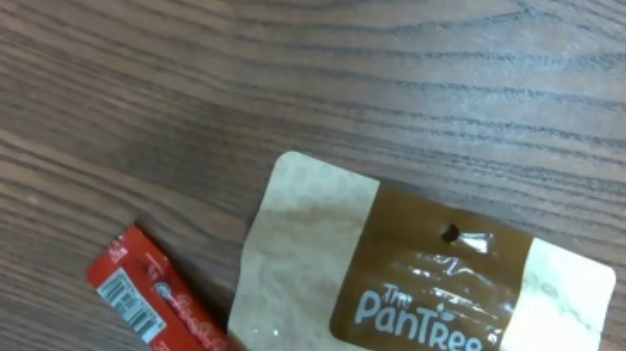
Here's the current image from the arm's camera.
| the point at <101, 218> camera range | 24.5 cm |
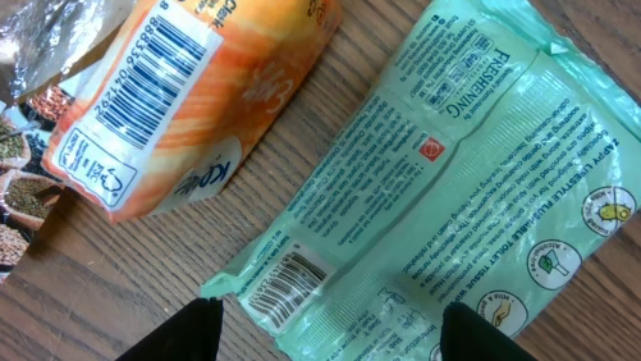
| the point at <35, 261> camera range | 15.9 cm |
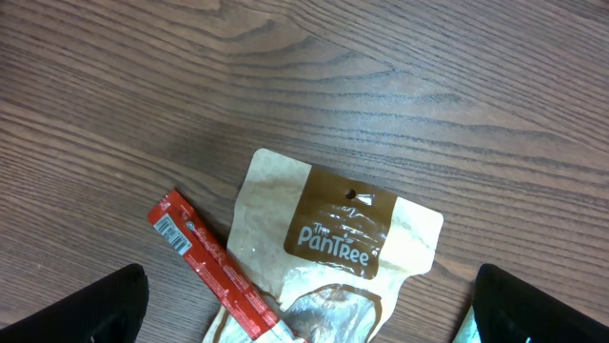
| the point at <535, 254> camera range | 25.0 cm |
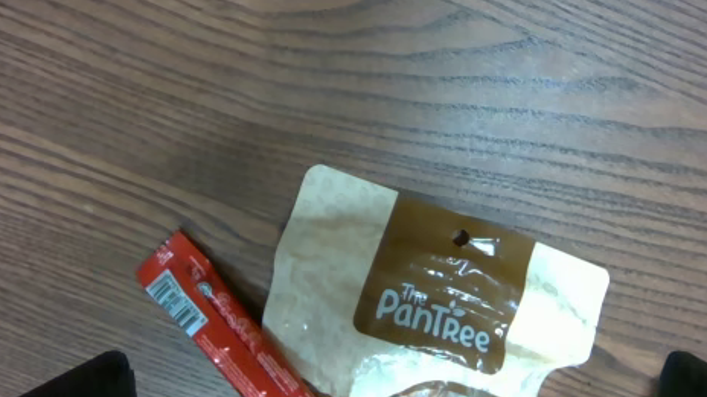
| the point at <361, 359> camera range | 21.9 cm |
